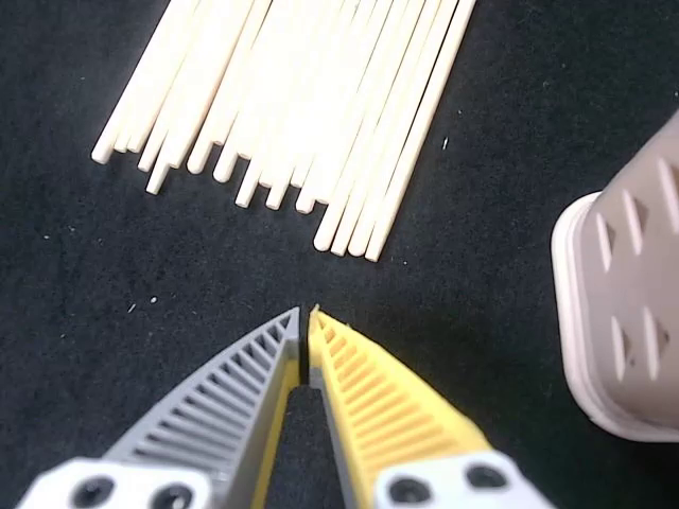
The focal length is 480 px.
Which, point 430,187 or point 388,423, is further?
point 430,187

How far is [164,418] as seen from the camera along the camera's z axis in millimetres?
92

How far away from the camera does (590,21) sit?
0.171m

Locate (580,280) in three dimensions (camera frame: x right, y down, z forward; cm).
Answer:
(7.2, 0.9, 13.8)

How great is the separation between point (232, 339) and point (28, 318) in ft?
0.241

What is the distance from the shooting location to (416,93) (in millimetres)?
169

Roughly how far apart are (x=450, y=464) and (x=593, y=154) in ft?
0.409

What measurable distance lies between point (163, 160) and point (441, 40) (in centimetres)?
10.9

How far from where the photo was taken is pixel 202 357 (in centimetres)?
15.6

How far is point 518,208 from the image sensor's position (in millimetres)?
156

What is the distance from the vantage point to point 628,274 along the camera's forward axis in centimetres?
11.0

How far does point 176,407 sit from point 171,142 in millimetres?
111

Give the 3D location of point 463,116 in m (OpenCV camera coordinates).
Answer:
(0.047, -0.046, 0.167)

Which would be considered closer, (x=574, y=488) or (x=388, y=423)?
(x=388, y=423)

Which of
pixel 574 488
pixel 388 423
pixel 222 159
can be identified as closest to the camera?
pixel 388 423

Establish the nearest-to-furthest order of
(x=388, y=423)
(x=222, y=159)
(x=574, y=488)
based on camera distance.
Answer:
(x=388, y=423)
(x=574, y=488)
(x=222, y=159)

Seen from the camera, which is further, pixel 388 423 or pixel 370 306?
pixel 370 306

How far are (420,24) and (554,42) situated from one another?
4.7 centimetres

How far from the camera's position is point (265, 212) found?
16.7 centimetres

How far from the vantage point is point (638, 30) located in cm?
16.8

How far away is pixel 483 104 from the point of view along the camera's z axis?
16.8cm

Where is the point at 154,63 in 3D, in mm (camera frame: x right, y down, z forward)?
(-67, -71, 186)

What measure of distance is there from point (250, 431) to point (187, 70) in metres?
0.143
